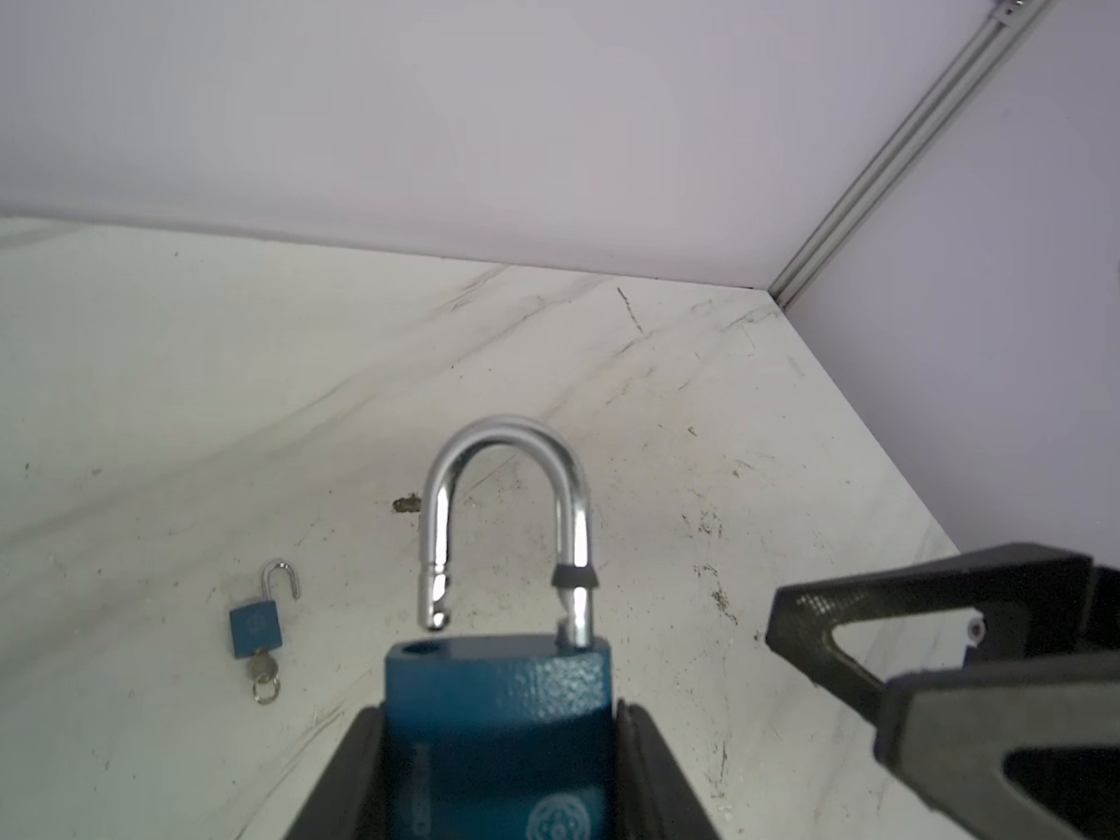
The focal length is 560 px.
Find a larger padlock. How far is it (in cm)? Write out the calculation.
Position in the image: (499, 706)
Opposite edges: (384, 666), (610, 660)
Span in pixels = sqrt((610 - 384)^2 + (666 - 660)^2) = 226 px
Physical span: about 3.6 cm
Depth = focal length * physical span / span in pixels = 560 * 3.6 / 226 = 8.9 cm
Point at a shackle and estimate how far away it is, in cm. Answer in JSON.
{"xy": [566, 494], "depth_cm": 9.9}
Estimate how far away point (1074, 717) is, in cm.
8.8
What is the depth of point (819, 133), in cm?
64.4
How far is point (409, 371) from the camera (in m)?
0.481
